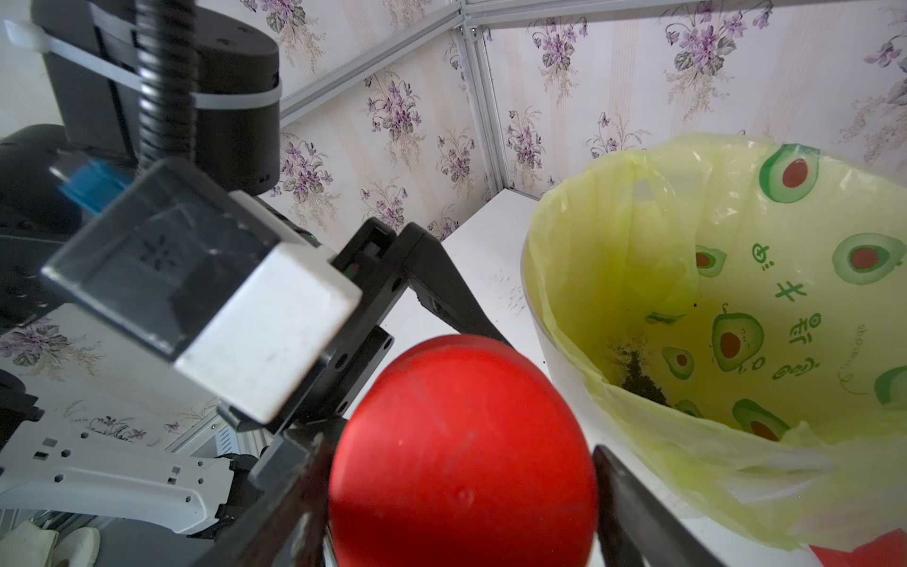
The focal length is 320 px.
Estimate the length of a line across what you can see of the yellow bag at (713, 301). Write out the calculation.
True span ≈ 28.7 cm
Opposite edges: (713, 134), (713, 519)
Span in the image = 519 - 134 = 385 px
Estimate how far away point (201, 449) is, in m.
0.62
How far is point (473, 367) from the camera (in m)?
0.08
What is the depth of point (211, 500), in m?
0.36
